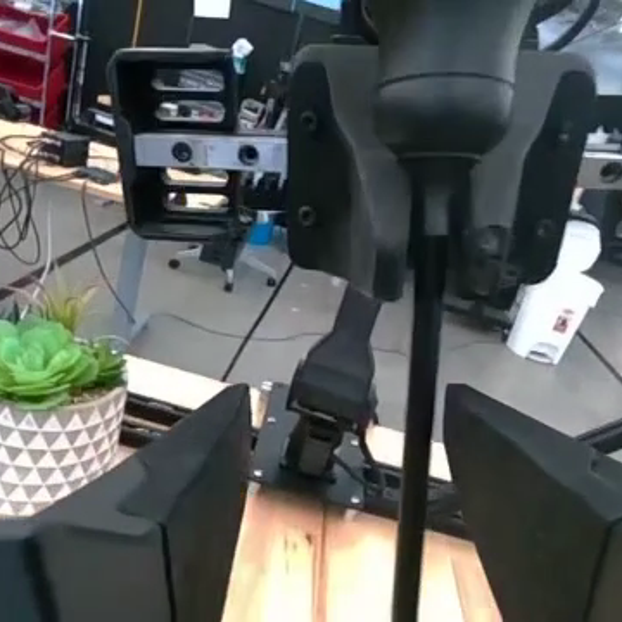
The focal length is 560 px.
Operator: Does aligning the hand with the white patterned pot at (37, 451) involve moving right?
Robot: No.
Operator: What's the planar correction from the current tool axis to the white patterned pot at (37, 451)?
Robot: The alignment correction needed for the white patterned pot at (37, 451) in gripper coordinates is 21.9 cm to the left and 19.6 cm down.
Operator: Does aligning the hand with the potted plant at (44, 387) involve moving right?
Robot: No.
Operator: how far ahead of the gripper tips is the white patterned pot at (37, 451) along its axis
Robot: In the pointing direction, the distance still to close between the jaws and the white patterned pot at (37, 451) is 28.0 cm.
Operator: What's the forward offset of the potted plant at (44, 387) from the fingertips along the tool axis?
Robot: Only counting the approach direction, the potted plant at (44, 387) is forward of the fingertip plane by 28.3 cm.
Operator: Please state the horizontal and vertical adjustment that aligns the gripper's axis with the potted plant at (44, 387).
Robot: The alignment correction needed for the potted plant at (44, 387) in the gripper's frame is 20.6 cm to the left and 14.1 cm down.
